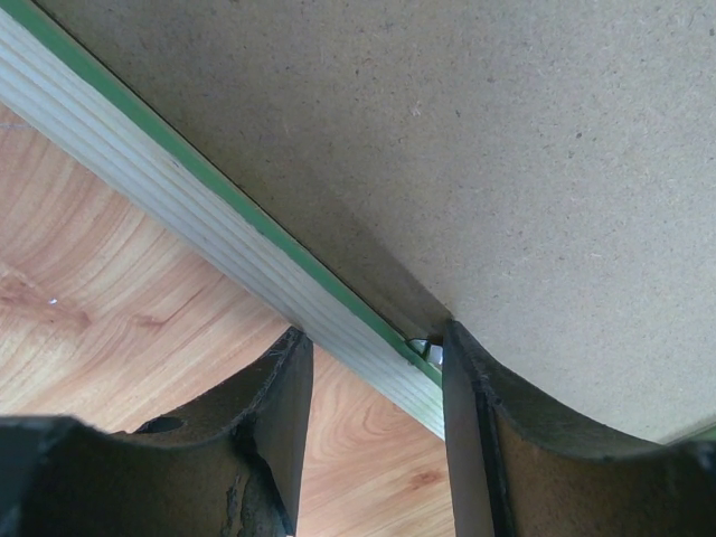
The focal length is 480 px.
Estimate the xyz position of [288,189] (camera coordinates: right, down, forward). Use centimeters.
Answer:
(-1.7, -1.9, 12.0)

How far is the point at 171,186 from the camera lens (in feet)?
0.347

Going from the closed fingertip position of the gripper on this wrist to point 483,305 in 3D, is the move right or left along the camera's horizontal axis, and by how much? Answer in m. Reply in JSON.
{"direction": "right", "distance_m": 0.033}

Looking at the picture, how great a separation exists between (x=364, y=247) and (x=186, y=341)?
70mm

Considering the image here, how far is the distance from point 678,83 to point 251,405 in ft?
0.382

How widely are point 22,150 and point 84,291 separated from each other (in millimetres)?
43

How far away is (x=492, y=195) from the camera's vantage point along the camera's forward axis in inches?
4.90

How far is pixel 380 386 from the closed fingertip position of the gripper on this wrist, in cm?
1.8

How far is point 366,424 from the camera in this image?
0.193 metres

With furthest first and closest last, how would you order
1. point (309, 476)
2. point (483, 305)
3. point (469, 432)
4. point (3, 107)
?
point (309, 476)
point (483, 305)
point (3, 107)
point (469, 432)

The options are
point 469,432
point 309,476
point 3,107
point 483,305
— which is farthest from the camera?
point 309,476

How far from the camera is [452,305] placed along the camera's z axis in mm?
147

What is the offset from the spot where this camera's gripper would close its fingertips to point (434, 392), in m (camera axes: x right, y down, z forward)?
(0.018, 0.021, 0.005)

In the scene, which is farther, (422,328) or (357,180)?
(422,328)

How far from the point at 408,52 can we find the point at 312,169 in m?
0.035

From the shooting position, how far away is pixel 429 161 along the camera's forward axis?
118 mm

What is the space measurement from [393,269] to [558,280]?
51 millimetres

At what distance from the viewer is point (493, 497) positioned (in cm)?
7.2

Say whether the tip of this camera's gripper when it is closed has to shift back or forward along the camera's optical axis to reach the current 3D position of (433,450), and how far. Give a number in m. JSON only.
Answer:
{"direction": "forward", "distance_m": 0.059}

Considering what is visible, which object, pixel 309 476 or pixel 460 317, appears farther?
pixel 309 476

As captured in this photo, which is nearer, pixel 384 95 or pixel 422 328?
pixel 384 95

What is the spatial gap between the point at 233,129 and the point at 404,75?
0.040 m

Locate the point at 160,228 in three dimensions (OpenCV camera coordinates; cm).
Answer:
(-5.4, -1.1, 13.4)

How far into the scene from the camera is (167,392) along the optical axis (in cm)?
17.2

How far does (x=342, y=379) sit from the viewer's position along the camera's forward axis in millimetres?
177

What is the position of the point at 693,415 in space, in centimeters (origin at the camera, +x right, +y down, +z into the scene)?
(13.9, 6.1, 19.1)

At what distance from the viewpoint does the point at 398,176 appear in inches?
4.72
